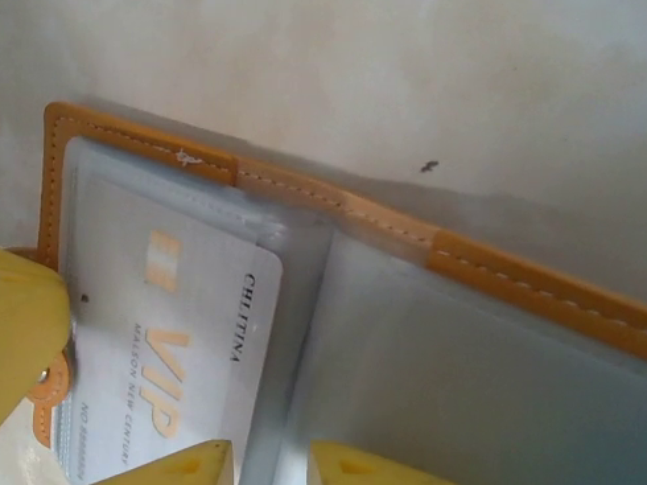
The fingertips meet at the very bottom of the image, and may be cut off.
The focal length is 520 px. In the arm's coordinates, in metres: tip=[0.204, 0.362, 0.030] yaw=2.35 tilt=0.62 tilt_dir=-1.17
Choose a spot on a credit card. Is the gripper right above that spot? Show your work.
Credit card: at (169, 342)
Where the gripper would land: (298, 440)
Offset right in the image ≈ -0.028 m
Offset up in the image ≈ 0.016 m
Image right, in the arm's axes = (cos(yaw), sin(yaw)) = (cos(2.35), sin(2.35)) = (-0.703, 0.711)
Image up, in the arm's axes = (-sin(yaw), cos(yaw)) = (-0.711, -0.703)
Move = offset right × image right + offset up × image up = -0.028 × (-0.703, 0.711) + 0.016 × (-0.711, -0.703) = (0.008, -0.031) m
Target = tip + move = (0.204, 0.362) + (0.008, -0.031) = (0.212, 0.331) m
Length of the move = √(0.008² + (-0.031)²) = 0.032 m
Lined up (within 0.02 m)? 0.032 ≥ 0.02, so no
